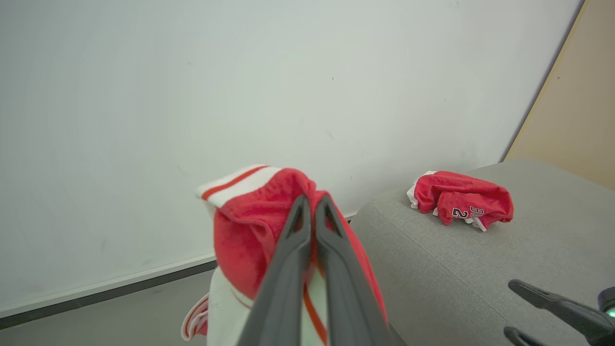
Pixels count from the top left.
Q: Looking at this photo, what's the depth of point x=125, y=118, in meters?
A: 0.473 m
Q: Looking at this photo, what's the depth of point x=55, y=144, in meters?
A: 0.435 m
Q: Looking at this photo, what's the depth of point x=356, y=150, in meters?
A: 0.835 m
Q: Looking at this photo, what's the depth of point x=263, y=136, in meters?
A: 0.642 m
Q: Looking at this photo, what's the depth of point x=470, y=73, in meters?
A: 0.921 m
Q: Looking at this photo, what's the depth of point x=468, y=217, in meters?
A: 0.506 m
